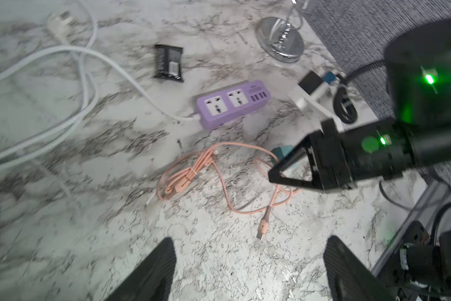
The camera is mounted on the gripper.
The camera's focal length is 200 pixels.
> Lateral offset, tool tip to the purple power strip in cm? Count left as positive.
3.7
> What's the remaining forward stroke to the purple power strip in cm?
29.7
